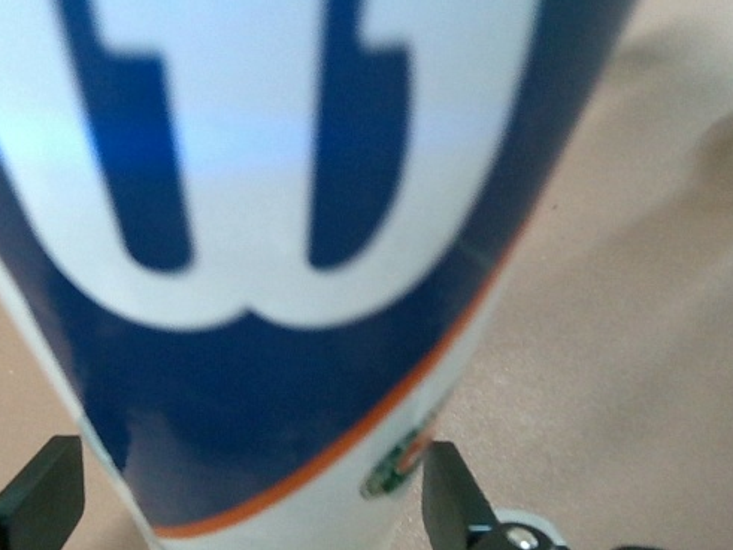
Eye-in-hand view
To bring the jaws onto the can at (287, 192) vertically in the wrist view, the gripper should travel 7.8 cm up.
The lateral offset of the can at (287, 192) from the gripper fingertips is 1.0 cm right.
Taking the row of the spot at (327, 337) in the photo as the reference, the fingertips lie below it.
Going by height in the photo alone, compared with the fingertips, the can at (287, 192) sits higher.
